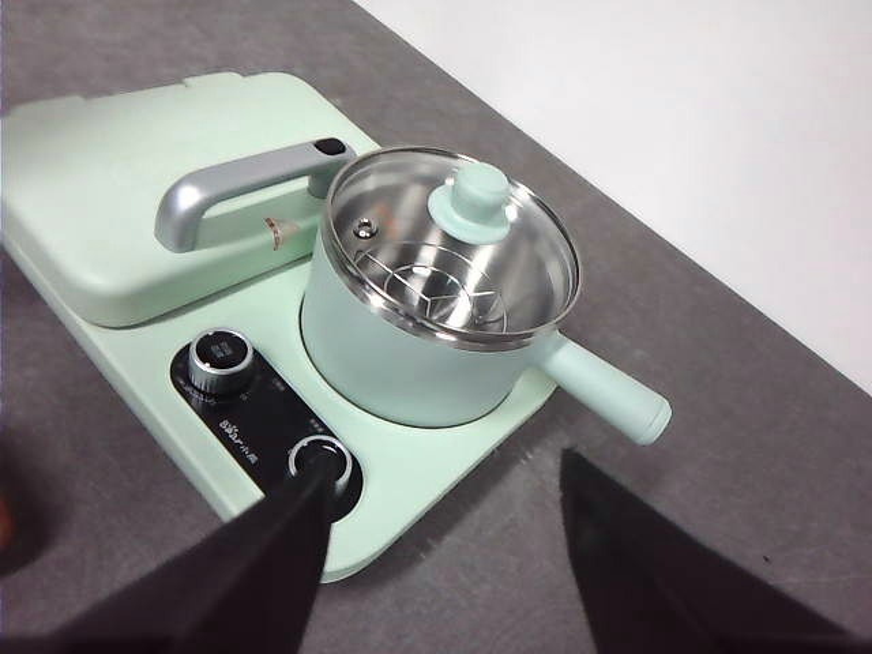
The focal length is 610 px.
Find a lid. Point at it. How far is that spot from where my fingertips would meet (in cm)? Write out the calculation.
Where the fingertips would meet: at (451, 472), depth ≈ 12.3 cm
Lid: at (450, 278), depth ≈ 40.4 cm
Ahead = object depth - fingertip depth = 40.4 - 12.3 = 28.1 cm
Right of the fingertips ≈ 0.1 cm
Down from the fingertips ≈ -6.0 cm
Straight-line distance = sqrt(ahead^2 + right^2 + down^2) = sqrt(28.1^2 + 0.1^2 + (-6.0)^2) = 28.7 cm
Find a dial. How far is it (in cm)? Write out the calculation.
Pixel: (222, 353)
Edge pixels: (220, 329), (220, 394)
Size in pixels = 394 - 329 = 65 px
Real size ≈ 3.7 cm
Depth = focal length * real size / size in pixels = 610 * 3.7 / 65 = 34.7 cm
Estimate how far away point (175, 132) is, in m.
0.417
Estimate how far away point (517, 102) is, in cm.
76.5
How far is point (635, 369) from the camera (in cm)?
54.7
